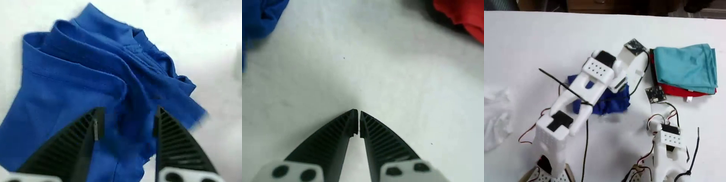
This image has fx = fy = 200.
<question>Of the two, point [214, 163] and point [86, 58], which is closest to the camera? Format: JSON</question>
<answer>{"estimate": "point [86, 58]"}</answer>
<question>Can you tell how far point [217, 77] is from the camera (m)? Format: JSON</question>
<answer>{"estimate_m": 0.194}</answer>
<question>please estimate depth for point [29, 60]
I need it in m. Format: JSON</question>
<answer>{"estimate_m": 0.180}</answer>
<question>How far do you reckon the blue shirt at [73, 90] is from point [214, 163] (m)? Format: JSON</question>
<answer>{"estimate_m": 0.160}</answer>
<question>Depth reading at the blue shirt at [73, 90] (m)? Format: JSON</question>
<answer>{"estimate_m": 0.179}</answer>
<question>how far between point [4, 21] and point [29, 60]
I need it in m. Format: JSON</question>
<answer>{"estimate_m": 0.046}</answer>
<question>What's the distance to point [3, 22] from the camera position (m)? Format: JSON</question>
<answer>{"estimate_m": 0.187}</answer>
